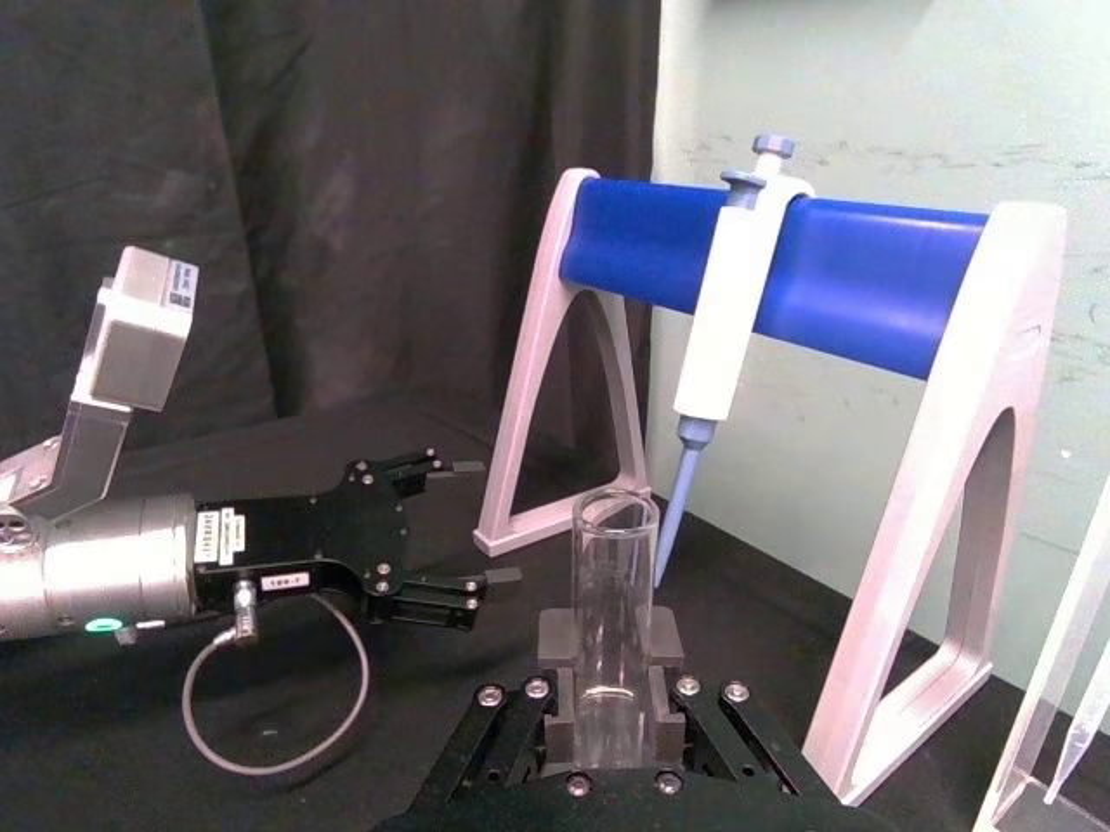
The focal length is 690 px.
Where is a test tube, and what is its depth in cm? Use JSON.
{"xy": [614, 520], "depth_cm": 14.3}
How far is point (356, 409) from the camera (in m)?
0.759
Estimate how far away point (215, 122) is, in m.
0.608
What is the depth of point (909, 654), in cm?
42.9
